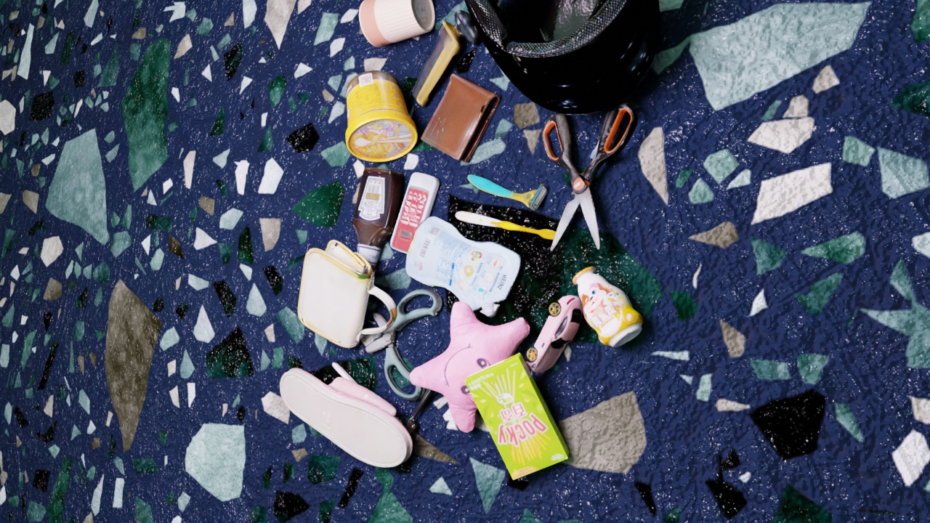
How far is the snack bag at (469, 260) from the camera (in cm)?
103.7
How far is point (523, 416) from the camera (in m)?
0.905
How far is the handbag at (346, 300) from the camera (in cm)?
110.4
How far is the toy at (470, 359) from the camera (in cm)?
97.0
